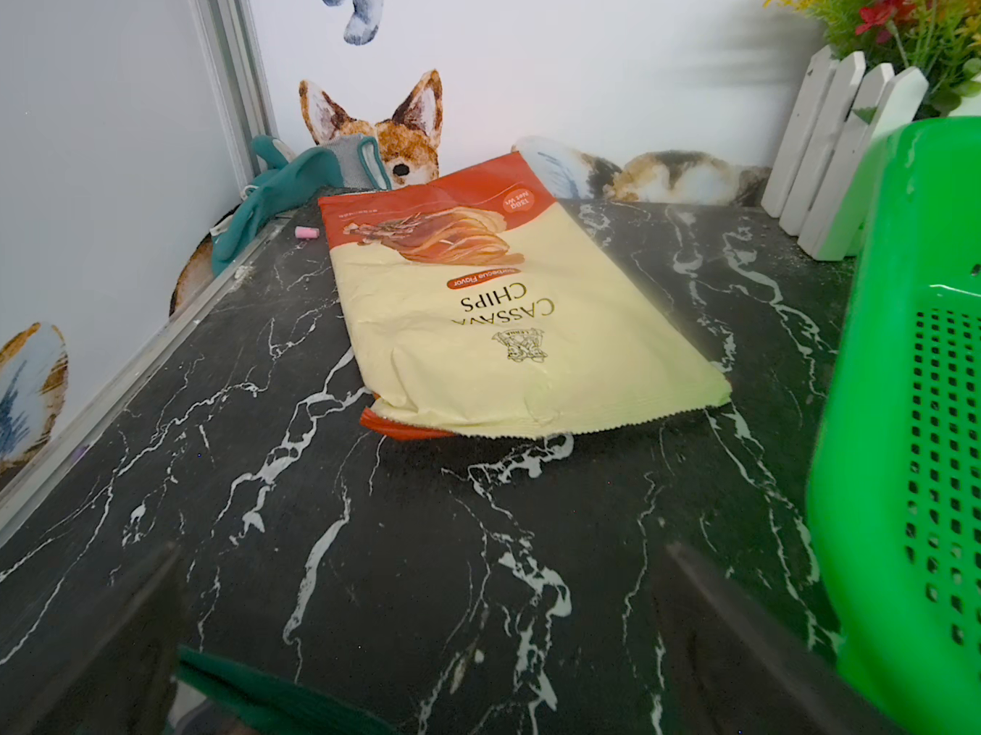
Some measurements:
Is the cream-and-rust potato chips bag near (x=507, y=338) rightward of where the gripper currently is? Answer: yep
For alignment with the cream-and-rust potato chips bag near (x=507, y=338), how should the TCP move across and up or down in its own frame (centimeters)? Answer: 4.7 centimeters to the right, 6.1 centimeters down
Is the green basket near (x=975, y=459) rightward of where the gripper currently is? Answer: yep
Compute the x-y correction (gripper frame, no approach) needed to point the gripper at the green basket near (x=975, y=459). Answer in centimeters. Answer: 24.8 centimeters to the right, 7.2 centimeters down
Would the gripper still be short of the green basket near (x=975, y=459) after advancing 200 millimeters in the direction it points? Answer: nope
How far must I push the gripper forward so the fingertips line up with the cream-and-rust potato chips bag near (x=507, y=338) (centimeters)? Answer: approximately 18.2 centimeters
